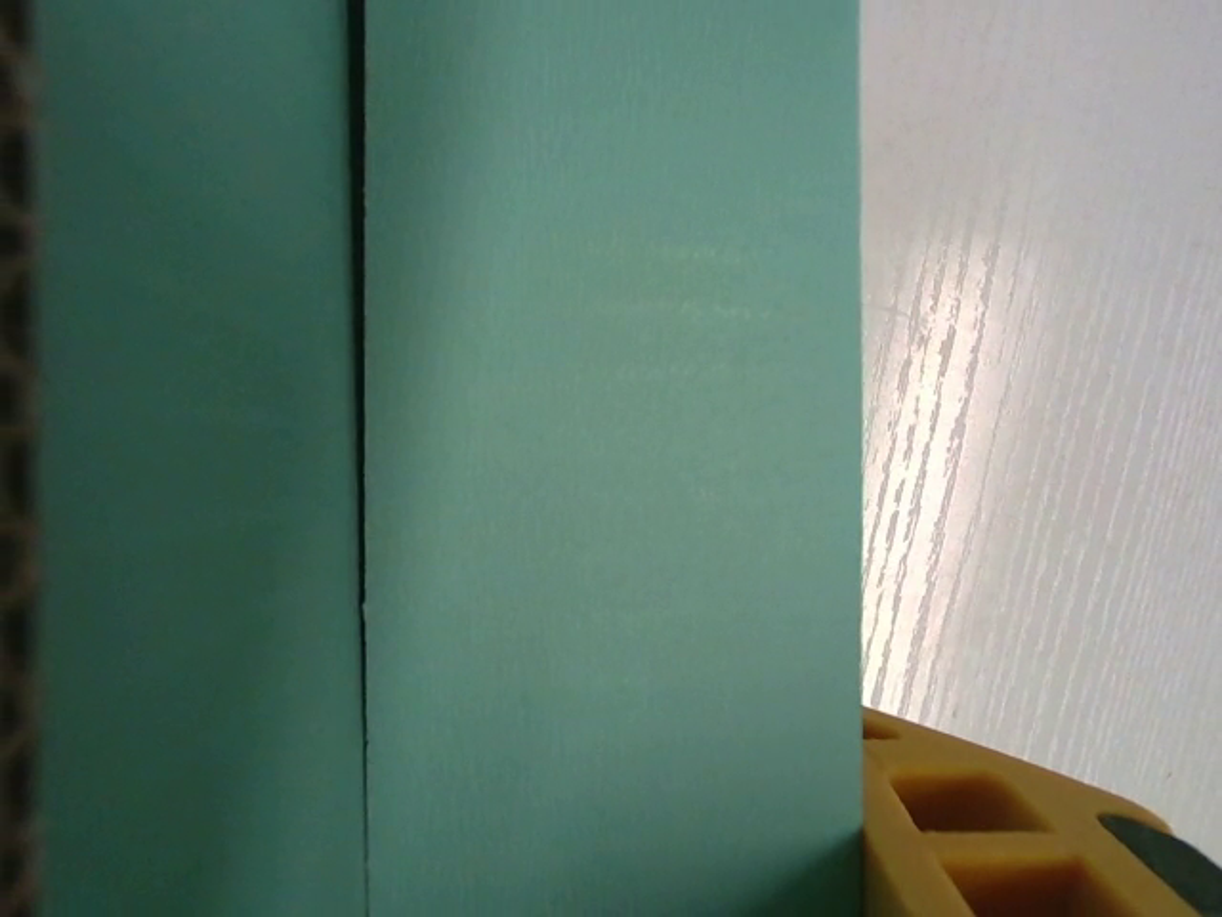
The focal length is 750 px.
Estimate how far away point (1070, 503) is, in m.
0.17
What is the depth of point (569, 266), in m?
0.06
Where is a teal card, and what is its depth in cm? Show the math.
Position in the image: (613, 352)
Endpoints: (367, 457), (858, 457)
Size in pixels = 858 − 367 = 491 px
Real size ≈ 3.8 cm
Distance = focal length × real size / size in pixels = 750 × 3.8 / 491 = 5.8 cm
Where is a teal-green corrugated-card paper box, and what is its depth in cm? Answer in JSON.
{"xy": [451, 610], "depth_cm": 5.6}
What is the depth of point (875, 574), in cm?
16.7
